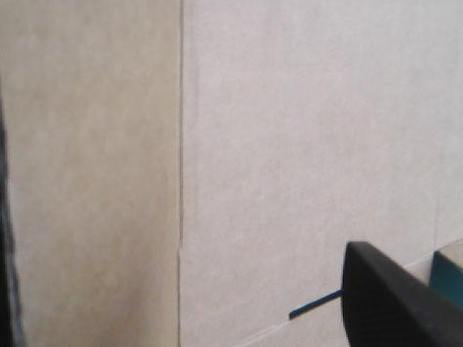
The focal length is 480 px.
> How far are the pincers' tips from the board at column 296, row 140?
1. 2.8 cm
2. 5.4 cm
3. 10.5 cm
3
